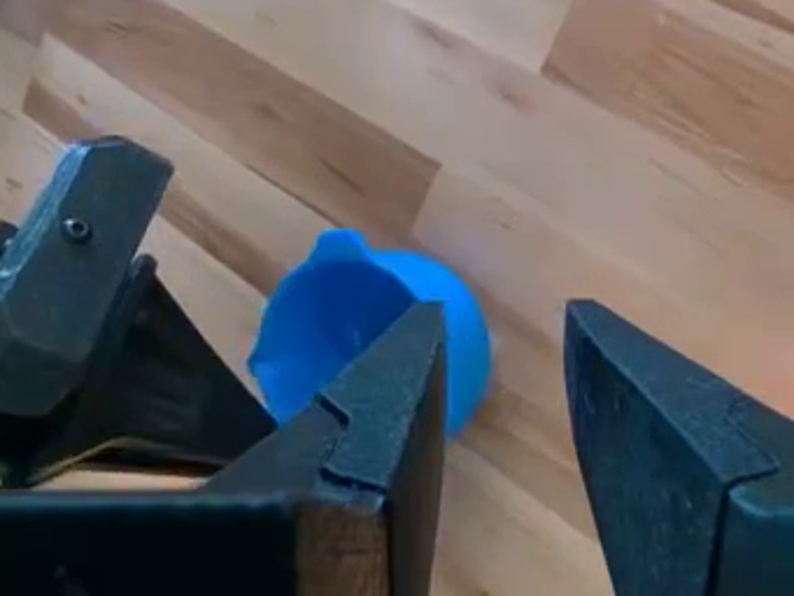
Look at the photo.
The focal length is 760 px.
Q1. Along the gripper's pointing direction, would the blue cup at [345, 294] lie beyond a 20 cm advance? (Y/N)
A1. N

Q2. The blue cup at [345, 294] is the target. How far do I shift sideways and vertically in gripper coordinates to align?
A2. Aligning the claw with the blue cup at [345, 294] in the gripper frame takes 4.2 cm to the left and 6.0 cm down.

